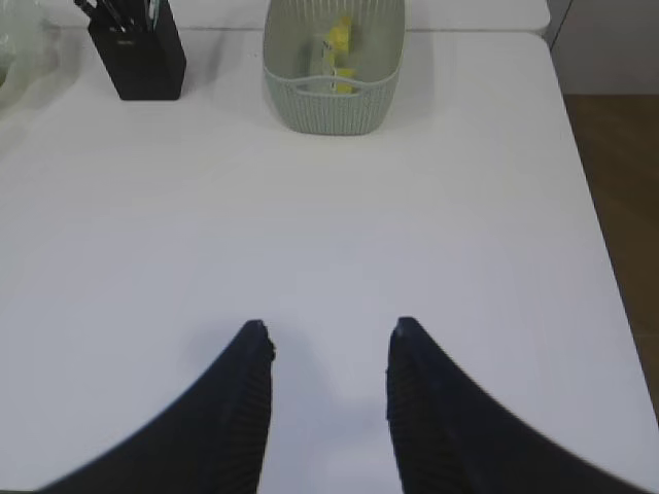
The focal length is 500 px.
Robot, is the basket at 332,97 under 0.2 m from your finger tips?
no
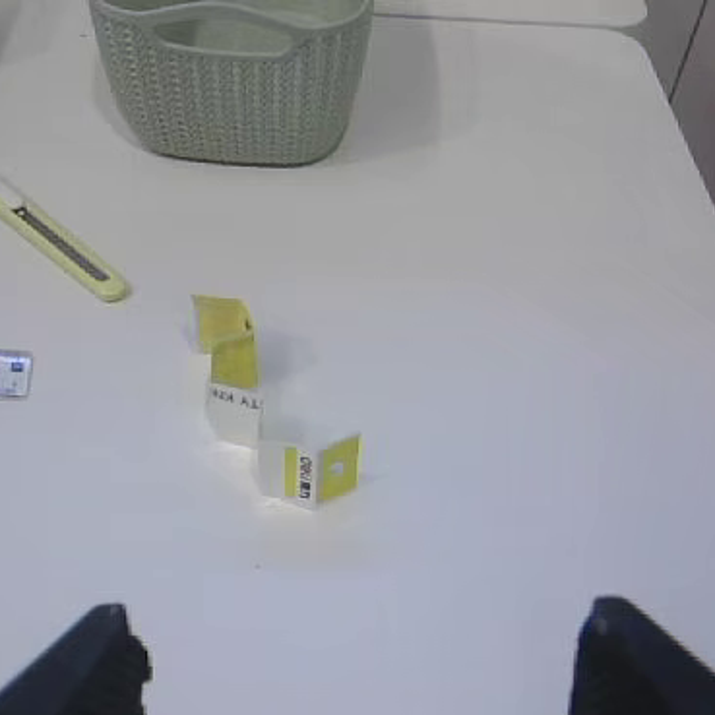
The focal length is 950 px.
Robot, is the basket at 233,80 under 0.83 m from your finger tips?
yes
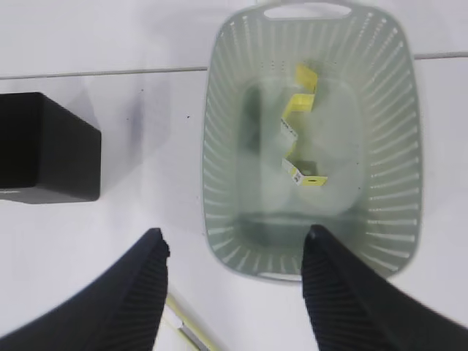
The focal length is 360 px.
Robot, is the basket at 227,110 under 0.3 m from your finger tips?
yes
